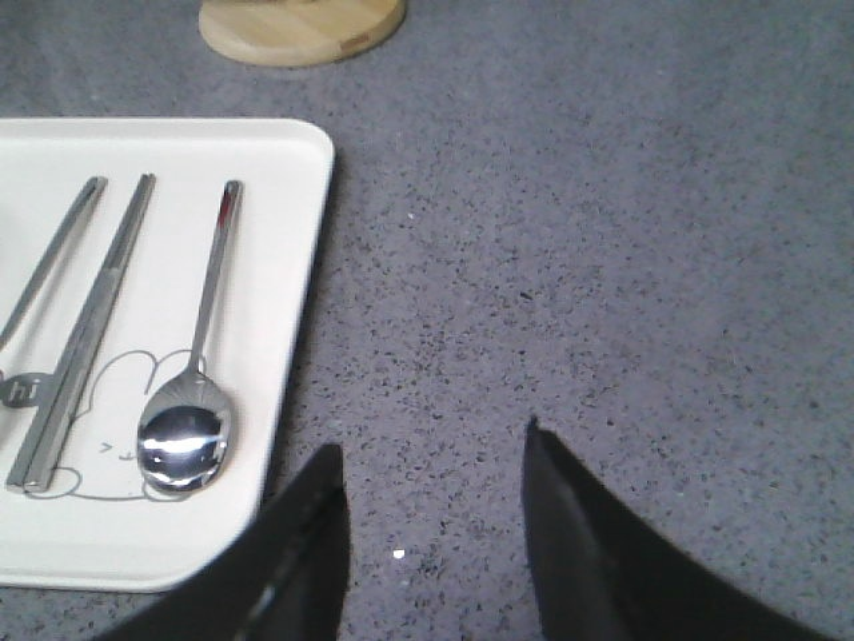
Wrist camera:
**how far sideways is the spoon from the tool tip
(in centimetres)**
Left 9.8 cm.

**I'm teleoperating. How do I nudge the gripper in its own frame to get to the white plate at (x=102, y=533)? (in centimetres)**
Left 12.1 cm, down 9.3 cm and forward 10.0 cm.

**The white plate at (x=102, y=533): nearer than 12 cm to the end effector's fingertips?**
No.

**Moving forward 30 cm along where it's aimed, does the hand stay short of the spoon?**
No.

